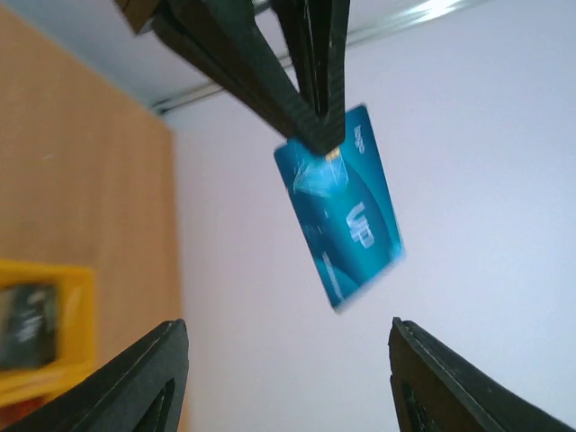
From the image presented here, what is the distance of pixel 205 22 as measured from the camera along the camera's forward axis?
0.106 m

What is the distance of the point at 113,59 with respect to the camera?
0.697m

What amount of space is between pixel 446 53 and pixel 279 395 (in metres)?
0.695

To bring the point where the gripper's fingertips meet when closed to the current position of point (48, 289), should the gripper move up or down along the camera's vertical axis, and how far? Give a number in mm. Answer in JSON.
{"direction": "down", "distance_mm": 57}

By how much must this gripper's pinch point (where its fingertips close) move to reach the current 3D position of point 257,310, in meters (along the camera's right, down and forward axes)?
(-0.053, 0.151, 0.576)

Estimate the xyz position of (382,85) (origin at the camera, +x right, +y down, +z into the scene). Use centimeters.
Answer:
(18.8, -25.0, 68.7)

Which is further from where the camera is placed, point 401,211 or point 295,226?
point 295,226

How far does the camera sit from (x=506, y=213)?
0.563 metres

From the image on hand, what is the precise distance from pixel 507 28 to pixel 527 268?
16.80 inches

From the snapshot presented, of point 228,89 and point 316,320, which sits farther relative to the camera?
point 316,320

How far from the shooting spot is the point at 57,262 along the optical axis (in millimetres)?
480

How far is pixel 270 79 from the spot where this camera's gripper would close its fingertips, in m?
0.084

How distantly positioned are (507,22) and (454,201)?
34.3 cm

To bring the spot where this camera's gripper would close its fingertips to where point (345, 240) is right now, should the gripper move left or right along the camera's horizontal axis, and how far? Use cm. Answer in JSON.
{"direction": "right", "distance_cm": 2.7}

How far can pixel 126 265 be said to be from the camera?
1.973ft

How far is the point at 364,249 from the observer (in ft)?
0.566

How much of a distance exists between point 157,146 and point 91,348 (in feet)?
1.564

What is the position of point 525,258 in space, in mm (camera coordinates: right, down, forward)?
(370, 70, 541)

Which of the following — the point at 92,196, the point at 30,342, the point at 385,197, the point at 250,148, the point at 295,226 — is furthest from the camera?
the point at 250,148

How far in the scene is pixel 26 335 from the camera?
38.5 centimetres

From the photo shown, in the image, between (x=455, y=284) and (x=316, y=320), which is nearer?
(x=455, y=284)

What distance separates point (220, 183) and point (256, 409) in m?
0.447

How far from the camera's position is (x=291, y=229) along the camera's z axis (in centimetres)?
68.6

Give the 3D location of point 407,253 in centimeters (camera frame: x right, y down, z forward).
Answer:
(20.8, 6.8, 60.2)

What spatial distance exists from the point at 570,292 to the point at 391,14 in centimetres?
57.0

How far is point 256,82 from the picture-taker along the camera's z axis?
121 millimetres

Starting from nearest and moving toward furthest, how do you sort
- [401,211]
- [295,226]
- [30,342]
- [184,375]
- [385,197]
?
[184,375]
[385,197]
[30,342]
[401,211]
[295,226]
